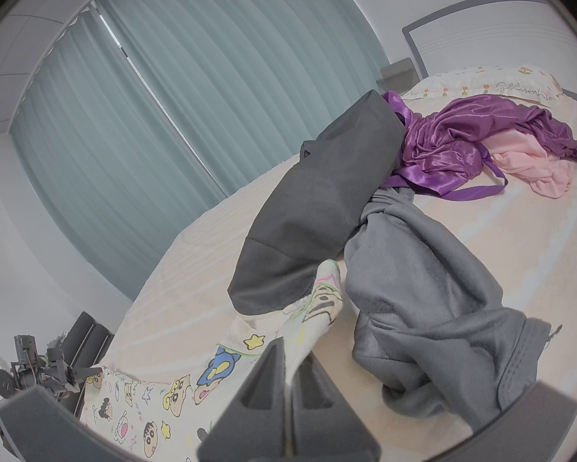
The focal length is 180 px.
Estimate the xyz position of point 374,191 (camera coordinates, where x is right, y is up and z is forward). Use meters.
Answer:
(0.080, 0.038, 0.159)

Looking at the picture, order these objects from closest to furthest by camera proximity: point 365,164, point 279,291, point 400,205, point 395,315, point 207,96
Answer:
point 395,315, point 400,205, point 365,164, point 279,291, point 207,96

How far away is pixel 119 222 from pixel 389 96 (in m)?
1.957

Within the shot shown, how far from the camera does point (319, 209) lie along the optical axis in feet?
0.525

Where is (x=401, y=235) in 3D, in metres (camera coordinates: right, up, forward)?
(0.075, -0.002, 0.110)

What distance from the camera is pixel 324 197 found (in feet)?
0.525

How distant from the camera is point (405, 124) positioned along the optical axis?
0.724 ft

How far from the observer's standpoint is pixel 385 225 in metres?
0.121

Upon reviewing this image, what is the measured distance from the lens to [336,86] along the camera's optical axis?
1.103 metres

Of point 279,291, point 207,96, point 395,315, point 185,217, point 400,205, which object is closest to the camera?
point 395,315

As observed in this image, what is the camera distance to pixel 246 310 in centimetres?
20.6

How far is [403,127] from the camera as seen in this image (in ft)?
0.628

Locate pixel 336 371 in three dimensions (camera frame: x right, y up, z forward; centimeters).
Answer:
(3.7, -10.3, 10.8)

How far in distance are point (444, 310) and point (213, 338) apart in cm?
23.9

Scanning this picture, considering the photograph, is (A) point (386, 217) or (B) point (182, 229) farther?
(B) point (182, 229)

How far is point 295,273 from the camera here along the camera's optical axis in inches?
7.77

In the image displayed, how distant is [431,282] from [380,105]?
0.209 metres

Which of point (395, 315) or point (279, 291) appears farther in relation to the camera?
point (279, 291)

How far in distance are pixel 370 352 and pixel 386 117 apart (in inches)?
9.17

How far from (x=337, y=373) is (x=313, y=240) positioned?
0.368 ft

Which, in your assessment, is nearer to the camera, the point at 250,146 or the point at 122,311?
the point at 250,146

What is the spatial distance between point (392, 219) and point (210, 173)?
4.363 feet

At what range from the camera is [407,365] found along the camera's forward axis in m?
0.066
